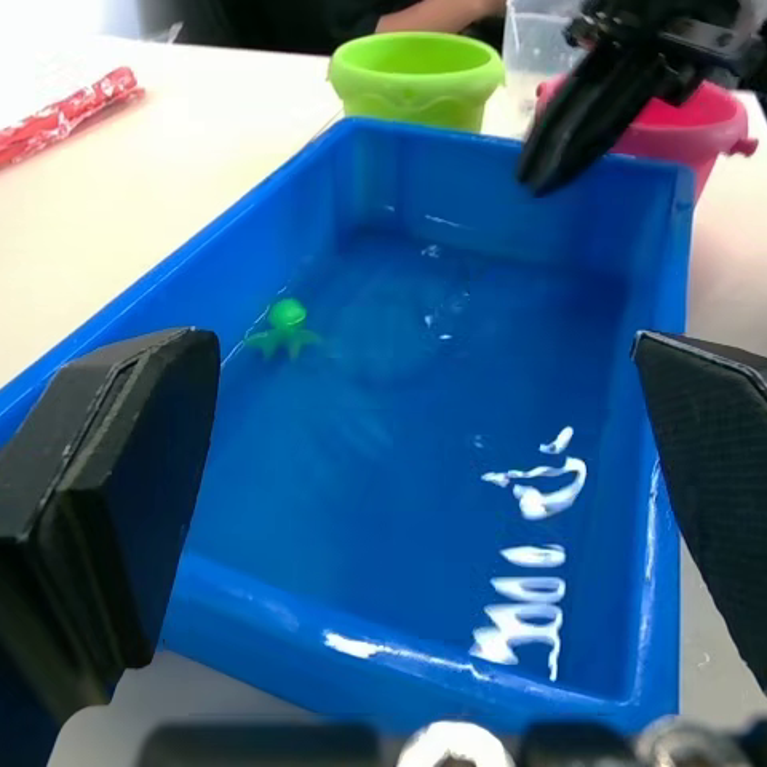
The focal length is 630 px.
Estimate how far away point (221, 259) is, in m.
0.266
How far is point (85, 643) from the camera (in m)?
0.062
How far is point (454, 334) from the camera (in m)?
0.315
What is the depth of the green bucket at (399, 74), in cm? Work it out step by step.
Actual size ≈ 10.3 cm
Endpoints: (331, 66), (496, 87)
Size in pixels = sqrt((496 - 331)^2 + (87 - 66)^2) = 166 px
Depth = focal length * actual size / size in pixels = 630 * 10.3 / 166 = 39.1 cm
